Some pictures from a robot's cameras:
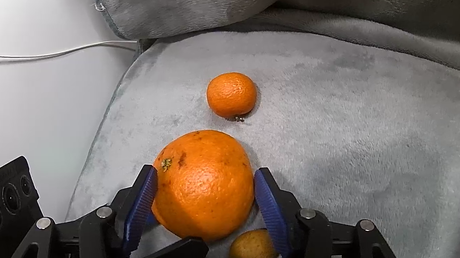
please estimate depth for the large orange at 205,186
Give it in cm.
10.4 centimetres
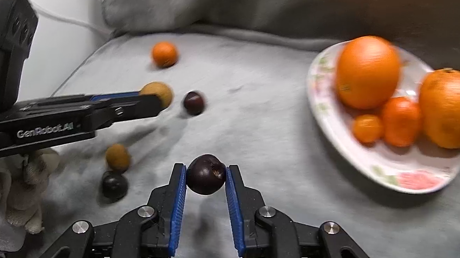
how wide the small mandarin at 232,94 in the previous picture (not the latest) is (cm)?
3.8 centimetres
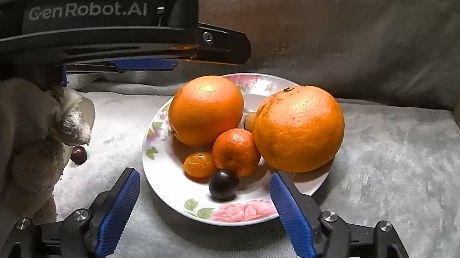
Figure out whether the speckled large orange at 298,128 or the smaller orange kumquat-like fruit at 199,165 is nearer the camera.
the speckled large orange
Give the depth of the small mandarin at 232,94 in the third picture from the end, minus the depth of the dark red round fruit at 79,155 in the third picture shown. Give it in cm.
-8.6 centimetres
